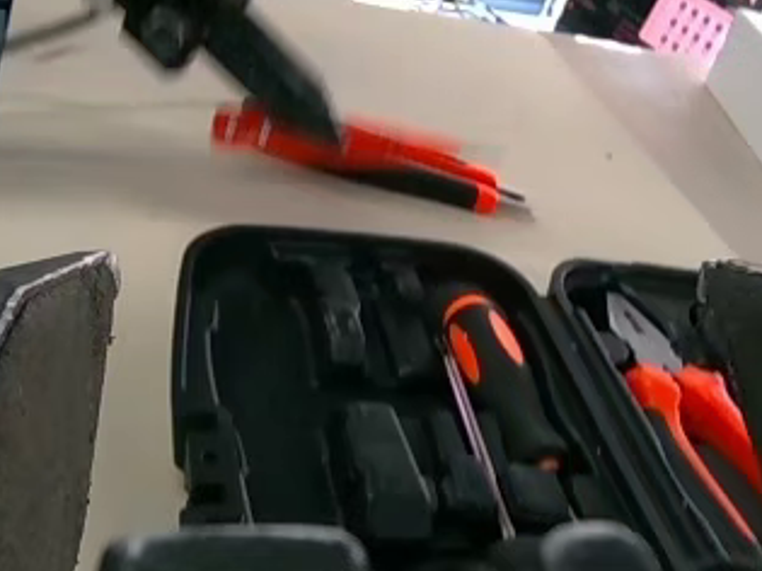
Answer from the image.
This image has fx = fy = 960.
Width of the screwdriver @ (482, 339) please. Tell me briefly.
I'd put it at 2.2 cm.
